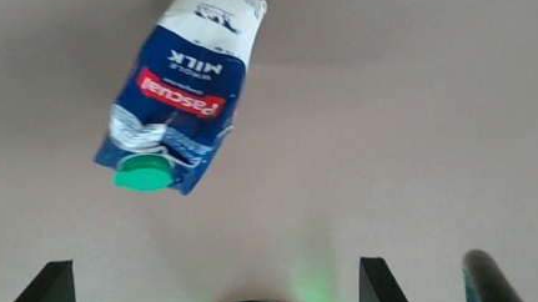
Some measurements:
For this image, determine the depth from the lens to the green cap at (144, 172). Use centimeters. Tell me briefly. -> Around 30cm.
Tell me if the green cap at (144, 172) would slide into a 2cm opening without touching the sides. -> no
